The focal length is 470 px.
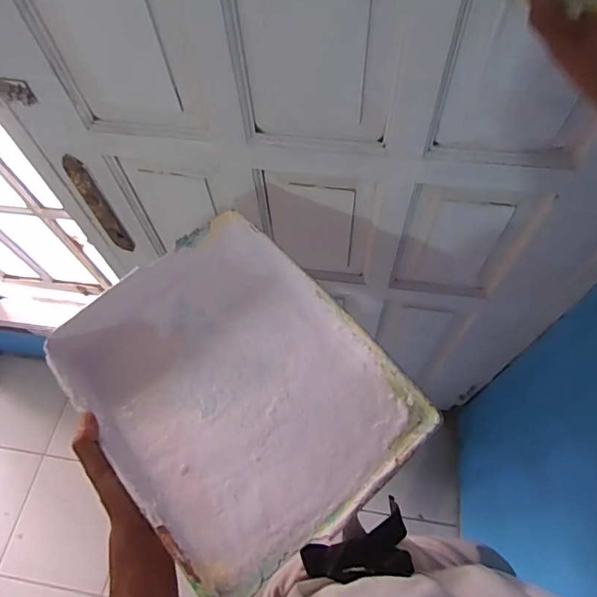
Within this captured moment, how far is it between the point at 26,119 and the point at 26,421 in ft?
4.71

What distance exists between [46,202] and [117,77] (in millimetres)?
598

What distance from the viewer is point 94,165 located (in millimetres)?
679

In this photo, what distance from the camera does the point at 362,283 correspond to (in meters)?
0.88

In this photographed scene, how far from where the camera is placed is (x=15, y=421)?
5.554 ft

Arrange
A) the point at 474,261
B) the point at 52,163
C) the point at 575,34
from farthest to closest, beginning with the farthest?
1. the point at 474,261
2. the point at 52,163
3. the point at 575,34

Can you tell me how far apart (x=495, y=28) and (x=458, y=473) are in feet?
4.23

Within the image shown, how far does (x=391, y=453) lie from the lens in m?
0.49

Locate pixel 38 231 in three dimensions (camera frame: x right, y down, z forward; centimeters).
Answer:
(-71.2, -18.6, 126.9)

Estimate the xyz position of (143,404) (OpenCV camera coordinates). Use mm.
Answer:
(-176, 119, 545)

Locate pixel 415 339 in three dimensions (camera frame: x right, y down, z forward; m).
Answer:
(0.267, 0.090, 1.072)

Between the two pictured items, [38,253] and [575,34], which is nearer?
[575,34]

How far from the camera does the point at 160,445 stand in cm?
51.6

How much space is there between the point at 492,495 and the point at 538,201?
0.81 meters

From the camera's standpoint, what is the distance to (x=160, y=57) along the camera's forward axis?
0.50 metres

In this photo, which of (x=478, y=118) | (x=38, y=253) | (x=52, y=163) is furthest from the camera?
(x=38, y=253)

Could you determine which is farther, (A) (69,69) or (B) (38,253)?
(B) (38,253)

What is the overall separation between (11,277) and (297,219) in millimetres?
1084

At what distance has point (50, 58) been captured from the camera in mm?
521

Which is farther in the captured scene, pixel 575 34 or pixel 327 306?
pixel 327 306

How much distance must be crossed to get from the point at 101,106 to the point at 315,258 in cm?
42.4

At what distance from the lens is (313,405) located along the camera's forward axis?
521mm

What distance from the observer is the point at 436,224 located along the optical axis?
699 millimetres
